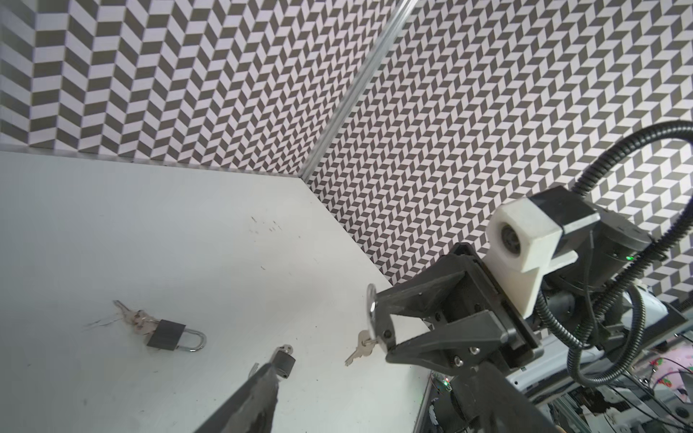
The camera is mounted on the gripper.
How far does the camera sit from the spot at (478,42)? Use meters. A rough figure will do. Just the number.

0.65

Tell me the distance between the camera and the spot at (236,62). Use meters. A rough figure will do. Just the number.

0.50

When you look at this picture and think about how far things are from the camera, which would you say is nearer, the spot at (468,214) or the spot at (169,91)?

spot at (169,91)

